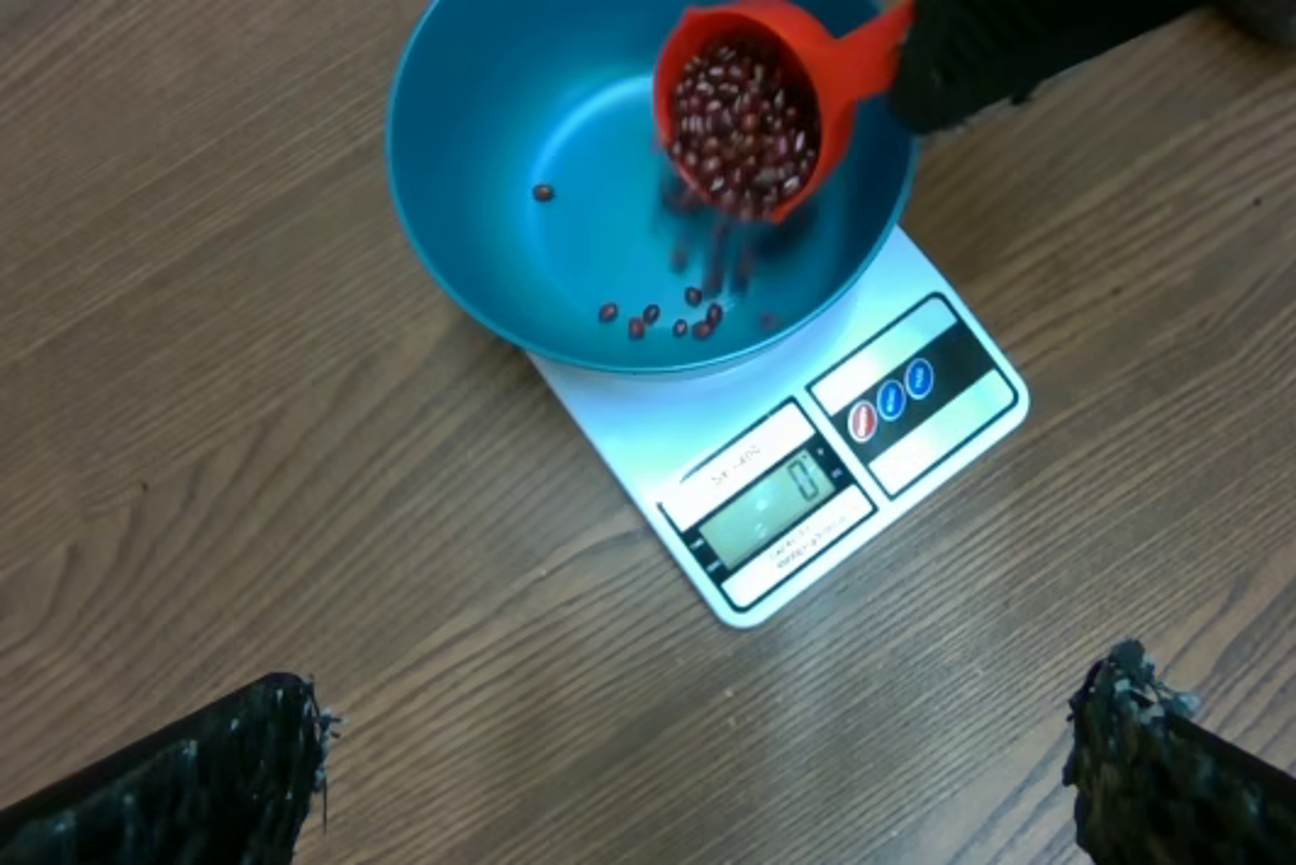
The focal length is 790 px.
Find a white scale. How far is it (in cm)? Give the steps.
Pixel: (775, 454)
Endpoints: (635, 500), (941, 276)
Size in pixels = sqrt((941 - 635)^2 + (500 - 276)^2) = 379 px
True size: about 15.2 cm
Depth = focal length * true size / size in pixels = 790 * 15.2 / 379 = 31.7 cm
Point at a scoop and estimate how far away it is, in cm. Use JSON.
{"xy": [851, 64], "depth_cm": 21.4}
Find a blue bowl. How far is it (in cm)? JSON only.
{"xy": [520, 108], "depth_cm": 30.1}
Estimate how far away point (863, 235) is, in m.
0.257
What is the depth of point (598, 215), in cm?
30.8
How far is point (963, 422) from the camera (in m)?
0.312
